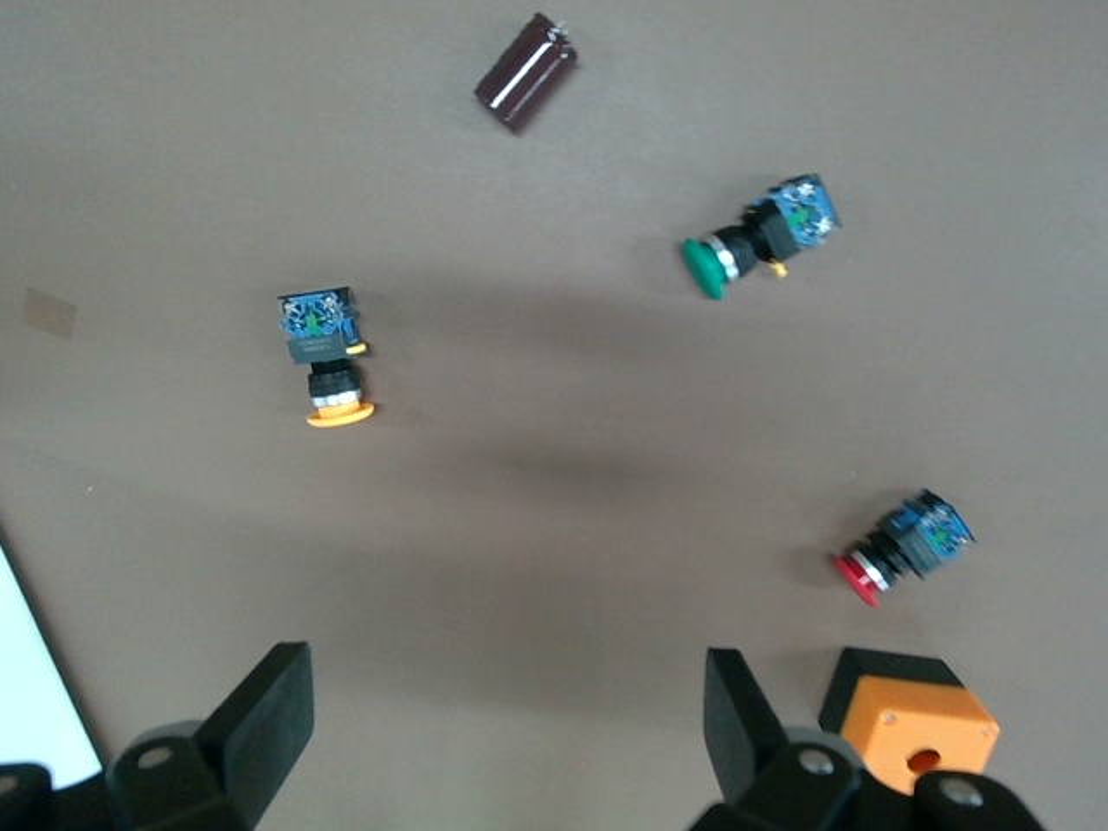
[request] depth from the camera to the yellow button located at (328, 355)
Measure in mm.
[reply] approximately 382 millimetres
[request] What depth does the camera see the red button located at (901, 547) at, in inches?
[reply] approximately 16.4 inches
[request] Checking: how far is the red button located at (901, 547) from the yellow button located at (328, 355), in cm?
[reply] approximately 36.6 centimetres
